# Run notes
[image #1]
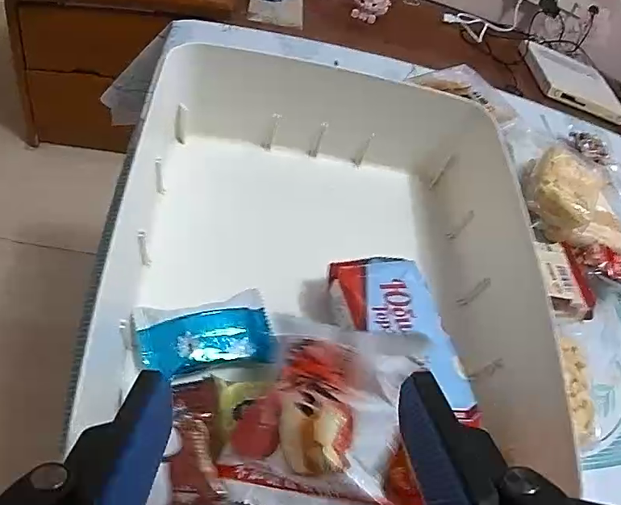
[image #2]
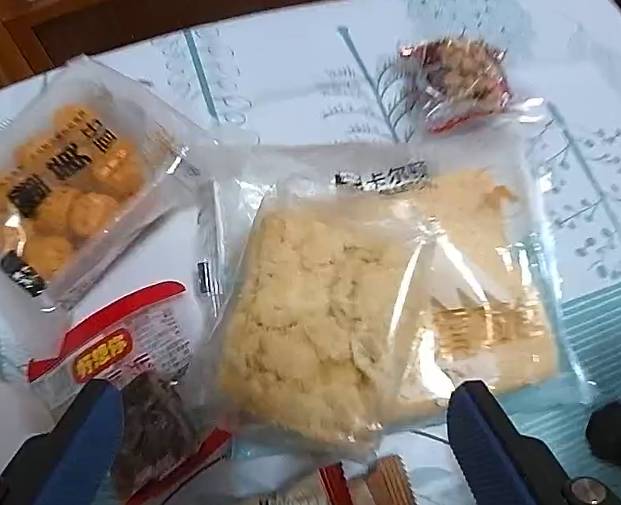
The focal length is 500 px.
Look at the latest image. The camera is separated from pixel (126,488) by 161 mm.
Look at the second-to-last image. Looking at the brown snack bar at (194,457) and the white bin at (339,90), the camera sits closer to the brown snack bar.
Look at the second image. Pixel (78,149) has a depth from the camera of 192 mm.
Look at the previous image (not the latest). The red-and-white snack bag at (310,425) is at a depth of 214 mm.
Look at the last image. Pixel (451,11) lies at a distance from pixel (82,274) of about 254 mm.
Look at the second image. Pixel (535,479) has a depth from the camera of 78 mm.
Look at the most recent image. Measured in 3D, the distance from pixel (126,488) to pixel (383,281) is 120 mm.
